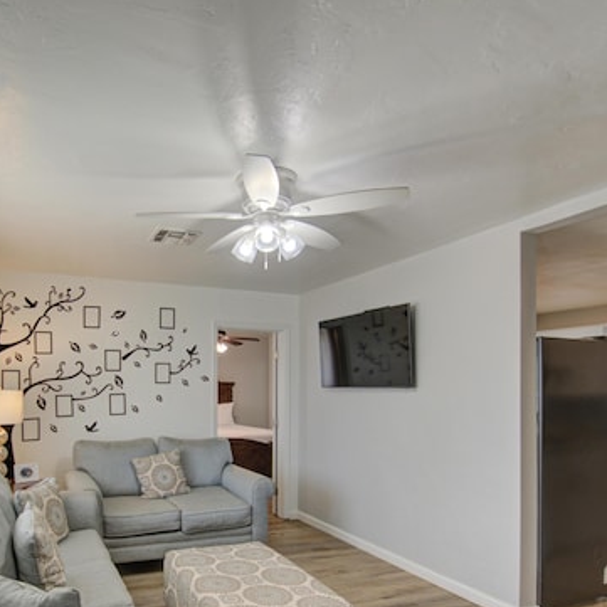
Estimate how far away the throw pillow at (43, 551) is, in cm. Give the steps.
Opposite edges: (28, 504), (48, 590)
Physical span ≈ 37.5 cm
Span in pixels = √((48 − 28)² + (590 − 504)²) = 88 px
Focal length ≈ 500 px
Distance = focal length × physical span / span in pixels = 500 × 37.5 / 88 = 213.1 cm
